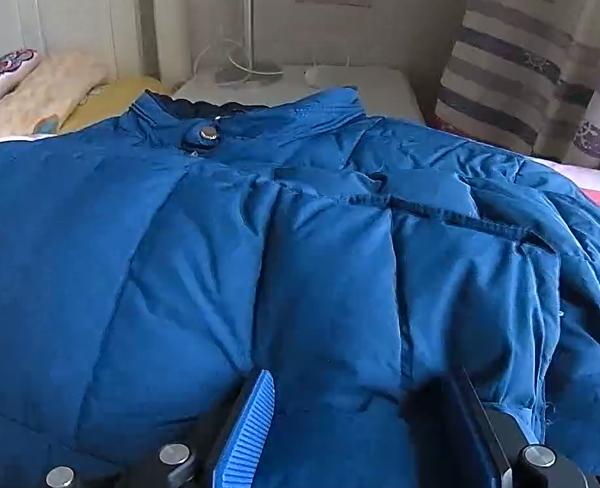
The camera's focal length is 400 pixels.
Need depth of pixel (x=571, y=330) from the camera. I need it in centimetres. Round it. Answer in a sentence. I'd say 12cm.
Can the camera see the curtain right now? yes
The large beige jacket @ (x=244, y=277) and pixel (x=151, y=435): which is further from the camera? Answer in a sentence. The camera can't see the large beige jacket from here.
How far is pixel (x=101, y=275) from me, looking through this camera in centimetres? Round it. Tell me briefly. Around 14cm.
